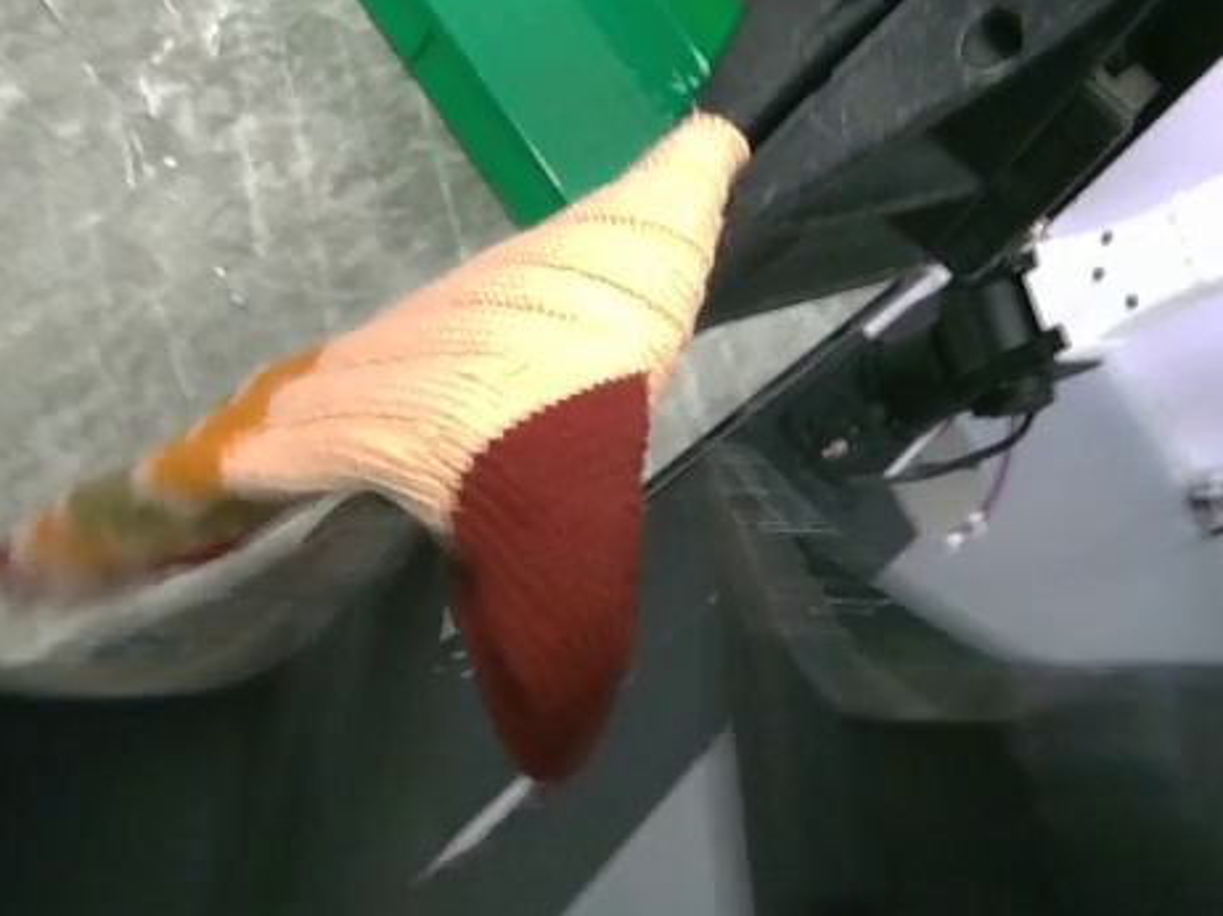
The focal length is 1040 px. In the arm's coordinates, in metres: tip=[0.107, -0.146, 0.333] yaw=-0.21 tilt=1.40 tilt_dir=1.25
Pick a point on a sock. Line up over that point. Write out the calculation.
Sock: pixel (498, 385)
Where the gripper would land: (149, 716)
Gap right in the picture ≈ -0.024 m, after correcting for the viewing angle (in raw pixels, the point is right of the landing spot)
Gap up in the picture ≈ -0.003 m
Picture right, in the arm's axes = (cos(yaw), sin(yaw)) = (cos(-0.21), sin(-0.21)) = (0.978, -0.208)
Picture up, in the arm's axes = (-sin(yaw), cos(yaw)) = (0.208, 0.978)
Move = gap right × picture right + gap up × picture up = -0.024 × (0.978, -0.208) + (-0.003) × (0.208, 0.978) = (-0.024, 0.002) m
New position = tip + move = (0.107, -0.146) + (-0.024, 0.002) = (0.083, -0.144) m
Distance to move = √((-0.024)² + 0.002²) = 0.024 m
Lined up already (within 0.02 m)? 0.024 ≥ 0.02, so no
